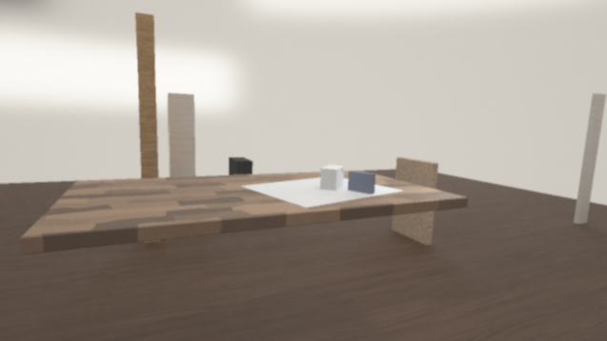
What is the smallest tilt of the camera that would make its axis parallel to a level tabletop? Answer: Approx. 8 degrees
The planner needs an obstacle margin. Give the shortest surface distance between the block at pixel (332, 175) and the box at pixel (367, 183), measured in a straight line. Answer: Approx. 29 mm
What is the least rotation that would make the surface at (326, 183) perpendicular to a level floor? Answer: Approx. 0 degrees
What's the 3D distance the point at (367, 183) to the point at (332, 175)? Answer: Approx. 104 mm
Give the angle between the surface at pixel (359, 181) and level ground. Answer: Approx. 90 degrees
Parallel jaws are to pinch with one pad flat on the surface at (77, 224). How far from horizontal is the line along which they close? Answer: Approx. 90 degrees
